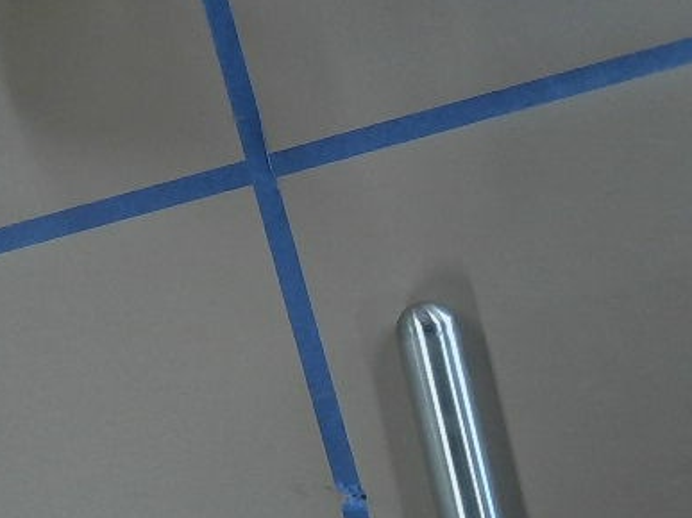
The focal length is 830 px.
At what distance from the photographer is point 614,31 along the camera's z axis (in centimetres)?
33.7

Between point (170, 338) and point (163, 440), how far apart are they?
0.041 meters

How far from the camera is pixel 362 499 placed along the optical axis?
0.329 m

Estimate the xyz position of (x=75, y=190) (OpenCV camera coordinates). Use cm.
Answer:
(-10.7, -2.7, 33.1)

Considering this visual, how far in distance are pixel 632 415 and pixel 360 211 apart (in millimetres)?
136

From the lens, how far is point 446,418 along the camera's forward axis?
0.319 meters

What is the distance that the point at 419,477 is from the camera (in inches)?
12.98

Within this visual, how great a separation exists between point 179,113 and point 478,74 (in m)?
0.118

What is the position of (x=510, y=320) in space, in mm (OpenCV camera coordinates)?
(65, 25, 333)

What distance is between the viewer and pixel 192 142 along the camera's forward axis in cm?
33.2

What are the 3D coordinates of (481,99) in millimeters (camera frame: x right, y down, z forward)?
(53, -63, 335)

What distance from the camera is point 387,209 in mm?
333

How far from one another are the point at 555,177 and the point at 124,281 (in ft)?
0.577

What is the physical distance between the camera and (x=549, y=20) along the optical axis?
0.337 meters

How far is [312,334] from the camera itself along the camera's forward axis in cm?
33.1

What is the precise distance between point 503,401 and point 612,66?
0.138m

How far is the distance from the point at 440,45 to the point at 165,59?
0.355ft

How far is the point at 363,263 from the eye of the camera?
1.090 feet
